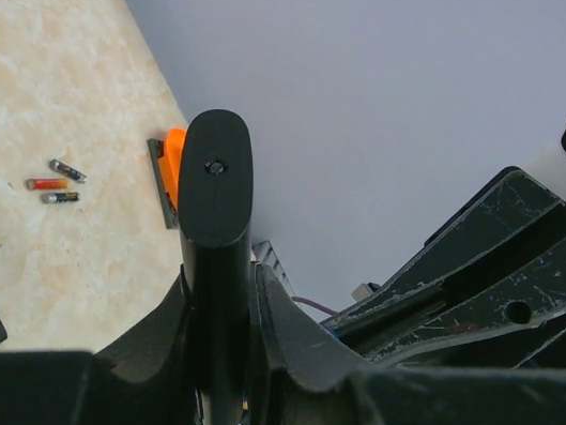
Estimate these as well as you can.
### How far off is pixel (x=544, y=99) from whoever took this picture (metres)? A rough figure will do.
0.69

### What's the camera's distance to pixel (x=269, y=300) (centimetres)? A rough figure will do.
11

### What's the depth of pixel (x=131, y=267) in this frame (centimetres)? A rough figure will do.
51

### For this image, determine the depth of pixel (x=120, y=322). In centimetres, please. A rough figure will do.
47

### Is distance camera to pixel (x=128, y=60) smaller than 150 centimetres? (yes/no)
Yes

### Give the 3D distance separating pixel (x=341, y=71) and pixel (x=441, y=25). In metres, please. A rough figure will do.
0.15

